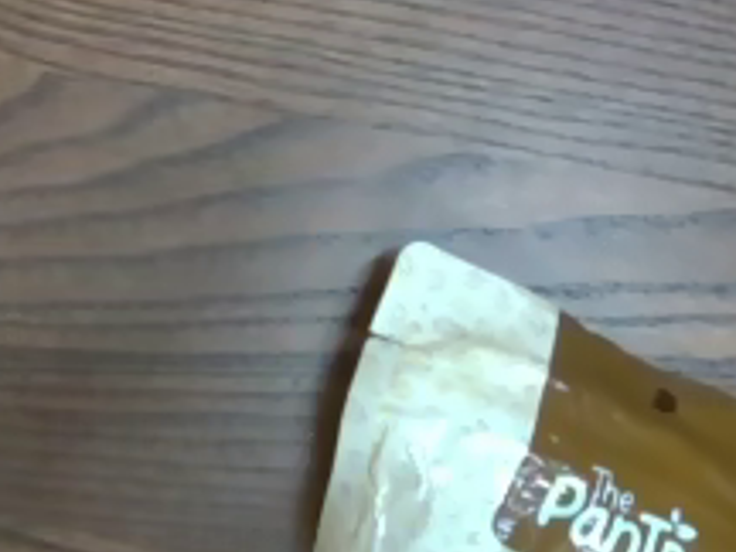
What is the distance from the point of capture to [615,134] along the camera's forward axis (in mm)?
309

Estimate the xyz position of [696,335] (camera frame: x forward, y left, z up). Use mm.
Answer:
(307, -87, -17)

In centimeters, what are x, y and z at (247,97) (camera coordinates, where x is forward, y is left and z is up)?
(30.1, 3.3, 4.7)

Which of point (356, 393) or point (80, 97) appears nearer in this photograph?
point (356, 393)

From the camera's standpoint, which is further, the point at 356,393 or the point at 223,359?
the point at 223,359

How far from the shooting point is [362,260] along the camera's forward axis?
0.983 ft

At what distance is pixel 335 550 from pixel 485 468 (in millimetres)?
42

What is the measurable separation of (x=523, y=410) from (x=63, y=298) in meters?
0.12

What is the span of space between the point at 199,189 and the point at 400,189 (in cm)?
5.4

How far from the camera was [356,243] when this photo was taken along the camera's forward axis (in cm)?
30.0

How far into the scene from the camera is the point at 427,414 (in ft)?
0.85

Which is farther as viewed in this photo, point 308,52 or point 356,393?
point 308,52

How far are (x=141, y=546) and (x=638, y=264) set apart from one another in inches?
6.04

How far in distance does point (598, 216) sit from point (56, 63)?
151 mm

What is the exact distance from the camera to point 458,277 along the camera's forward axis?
279 millimetres

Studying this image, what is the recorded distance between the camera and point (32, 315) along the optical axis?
29.0 centimetres

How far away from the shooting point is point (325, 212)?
30.0 centimetres

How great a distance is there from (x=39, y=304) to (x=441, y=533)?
0.399 ft

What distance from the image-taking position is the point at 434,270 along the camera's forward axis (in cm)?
27.8

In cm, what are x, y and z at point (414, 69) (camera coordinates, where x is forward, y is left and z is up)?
(30.5, -1.1, 5.4)

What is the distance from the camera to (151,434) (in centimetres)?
29.0
